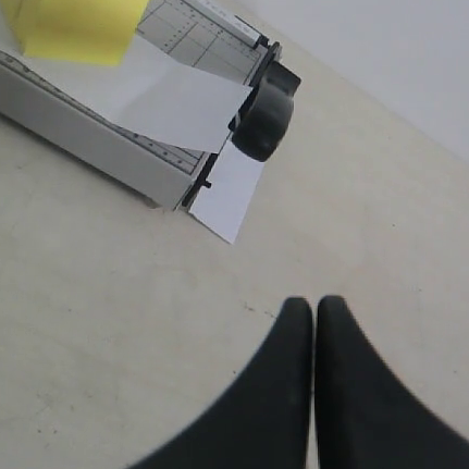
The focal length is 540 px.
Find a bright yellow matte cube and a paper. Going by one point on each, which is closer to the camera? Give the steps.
Bright yellow matte cube: pixel (73, 7), depth ≈ 31.1 cm
Paper: pixel (172, 102), depth ≈ 36.5 cm
Depths: 31.1 < 36.5
Answer: bright yellow matte cube
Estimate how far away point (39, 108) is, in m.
0.318
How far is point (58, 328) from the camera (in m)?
0.265
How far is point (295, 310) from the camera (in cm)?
10.8
